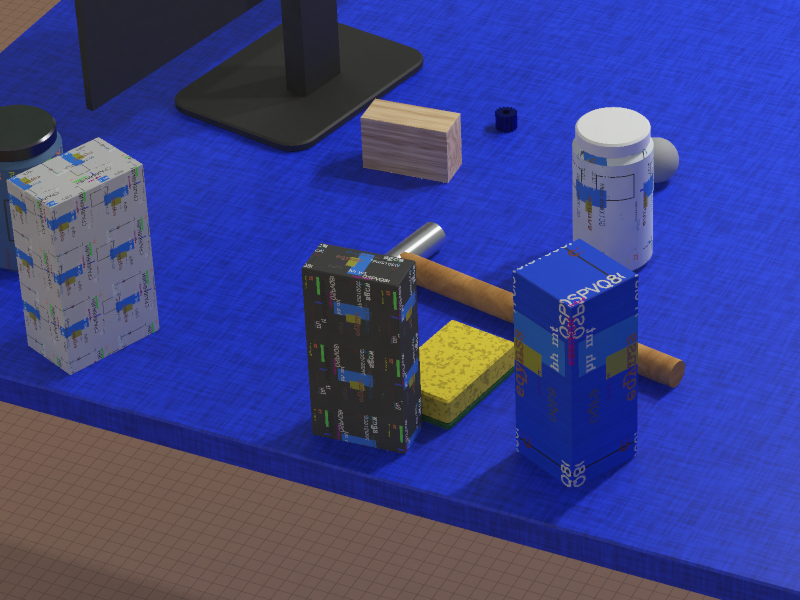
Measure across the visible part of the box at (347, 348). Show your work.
Actual size ≈ 9.2 cm
Edge pixels: (307, 350), (418, 346)
Size in the image = √((418 − 307)² + (350 − 346)²) = 111 px
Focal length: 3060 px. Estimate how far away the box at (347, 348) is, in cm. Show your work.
Distance = focal length × actual size / size in the image = 3060 × 9.2 / 111 = 253.6 cm
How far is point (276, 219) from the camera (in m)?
2.859
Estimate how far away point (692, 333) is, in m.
2.681
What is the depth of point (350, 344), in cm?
250.9
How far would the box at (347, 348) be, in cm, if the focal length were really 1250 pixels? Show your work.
Distance = focal length × actual size / size in the image = 1250 × 9.2 / 111 = 103.6 cm
